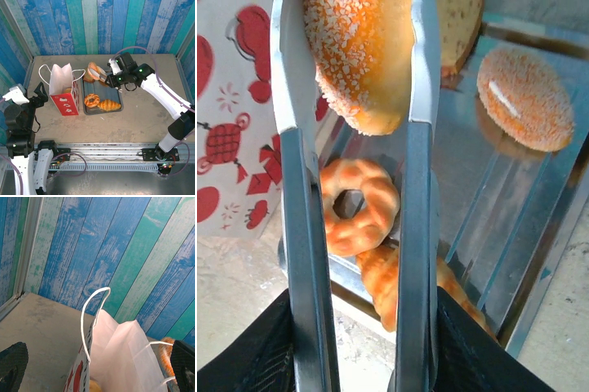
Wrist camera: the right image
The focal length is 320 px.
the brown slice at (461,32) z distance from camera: 321 mm
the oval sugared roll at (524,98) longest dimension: 110 mm
